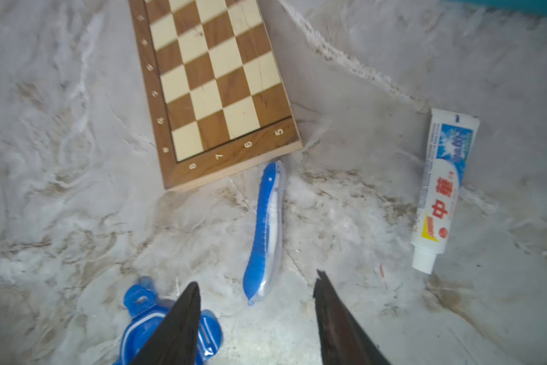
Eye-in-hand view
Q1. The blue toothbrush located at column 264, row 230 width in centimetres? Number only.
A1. 2.2

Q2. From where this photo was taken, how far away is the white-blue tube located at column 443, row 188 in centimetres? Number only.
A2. 14.8

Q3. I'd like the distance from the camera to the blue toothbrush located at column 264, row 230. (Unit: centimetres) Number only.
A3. 18.2

